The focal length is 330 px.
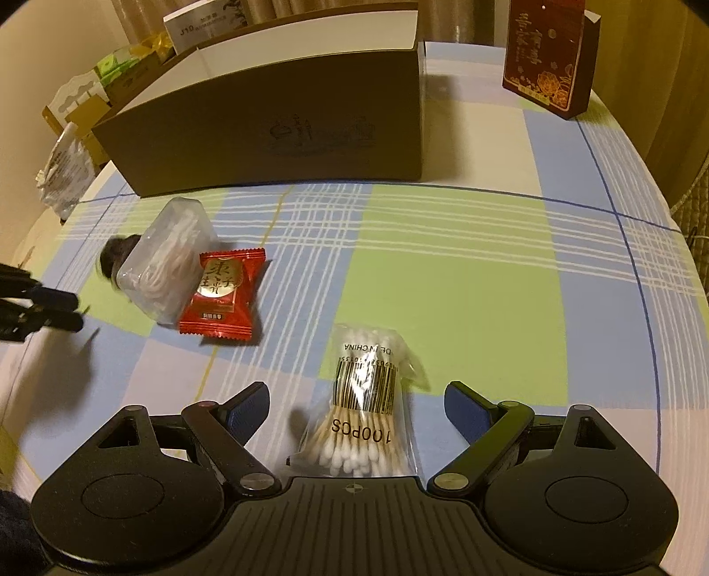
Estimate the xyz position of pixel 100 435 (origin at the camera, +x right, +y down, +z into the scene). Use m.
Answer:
(-0.067, 0.034, 0.063)

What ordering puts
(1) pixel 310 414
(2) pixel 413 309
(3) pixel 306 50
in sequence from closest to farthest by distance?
1. (1) pixel 310 414
2. (2) pixel 413 309
3. (3) pixel 306 50

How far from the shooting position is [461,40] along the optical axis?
101.5cm

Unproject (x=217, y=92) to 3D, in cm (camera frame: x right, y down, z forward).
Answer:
(-10.7, -16.8, 20.5)

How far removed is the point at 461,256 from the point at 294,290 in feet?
0.385

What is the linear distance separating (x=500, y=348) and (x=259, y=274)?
6.81 inches

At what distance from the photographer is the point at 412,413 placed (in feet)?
0.560

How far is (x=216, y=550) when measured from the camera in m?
0.037

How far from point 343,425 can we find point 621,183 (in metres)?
0.339

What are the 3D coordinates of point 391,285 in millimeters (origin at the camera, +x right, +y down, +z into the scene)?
(24, -14, 216)

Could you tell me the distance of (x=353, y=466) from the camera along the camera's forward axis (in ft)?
0.399

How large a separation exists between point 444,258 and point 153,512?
8.41 inches

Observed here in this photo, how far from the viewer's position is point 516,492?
50 millimetres

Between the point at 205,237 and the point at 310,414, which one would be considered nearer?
the point at 310,414

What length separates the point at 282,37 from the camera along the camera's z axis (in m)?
0.341

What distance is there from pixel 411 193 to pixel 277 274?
126mm

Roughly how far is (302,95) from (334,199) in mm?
92

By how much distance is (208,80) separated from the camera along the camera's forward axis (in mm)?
195

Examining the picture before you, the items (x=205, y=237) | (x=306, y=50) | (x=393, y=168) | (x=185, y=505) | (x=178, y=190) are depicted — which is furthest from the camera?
(x=306, y=50)

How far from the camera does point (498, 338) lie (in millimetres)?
184

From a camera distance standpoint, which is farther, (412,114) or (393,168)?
(393,168)

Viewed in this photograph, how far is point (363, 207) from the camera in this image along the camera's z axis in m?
0.257

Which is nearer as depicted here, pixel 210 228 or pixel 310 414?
pixel 310 414
